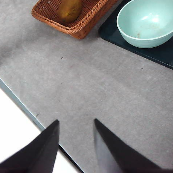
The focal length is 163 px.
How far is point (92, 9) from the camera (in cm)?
37.5
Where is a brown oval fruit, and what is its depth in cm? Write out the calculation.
Position in the image: (69, 9)
Opposite edges: (57, 10), (81, 10)
Span in the image = 81 − 57 = 24 px
True span ≈ 6.1 cm
Depth = focal length × true span / span in the image = 163 × 6.1 / 24 = 41.4 cm
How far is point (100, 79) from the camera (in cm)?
35.8
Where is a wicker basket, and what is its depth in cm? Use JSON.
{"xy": [84, 26], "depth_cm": 36.9}
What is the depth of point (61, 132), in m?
0.336
